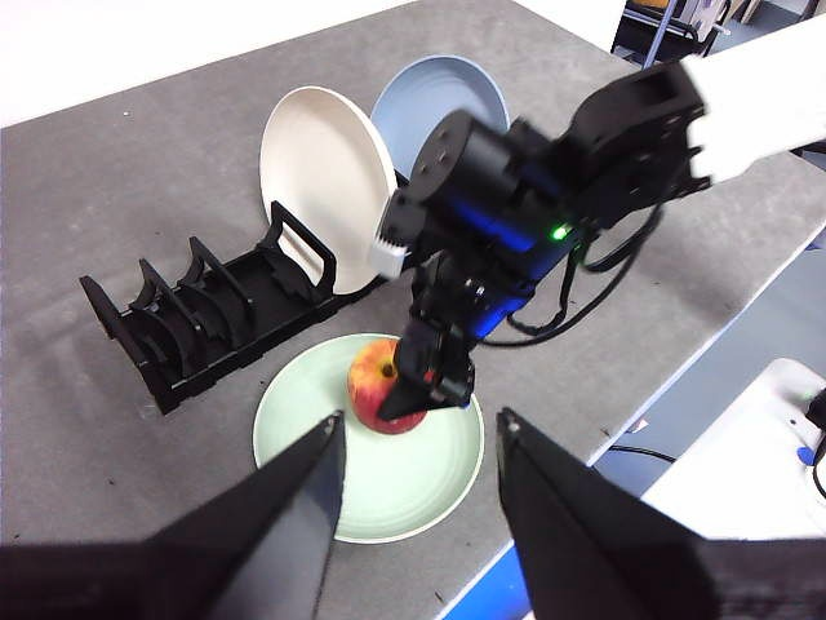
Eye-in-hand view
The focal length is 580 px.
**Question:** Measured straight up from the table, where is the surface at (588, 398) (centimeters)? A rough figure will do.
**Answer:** about 0 cm

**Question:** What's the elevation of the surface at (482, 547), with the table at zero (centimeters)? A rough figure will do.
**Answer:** about 0 cm

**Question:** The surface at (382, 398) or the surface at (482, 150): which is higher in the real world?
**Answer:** the surface at (482, 150)

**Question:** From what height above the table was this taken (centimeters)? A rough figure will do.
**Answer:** about 49 cm

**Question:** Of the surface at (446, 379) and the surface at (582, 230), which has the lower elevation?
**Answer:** the surface at (446, 379)

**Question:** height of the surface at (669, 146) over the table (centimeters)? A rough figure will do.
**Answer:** about 31 cm

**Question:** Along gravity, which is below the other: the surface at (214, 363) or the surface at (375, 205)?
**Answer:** the surface at (214, 363)

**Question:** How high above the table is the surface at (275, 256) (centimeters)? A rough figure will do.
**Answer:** about 2 cm

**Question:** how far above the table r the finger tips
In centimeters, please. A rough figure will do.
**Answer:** about 37 cm

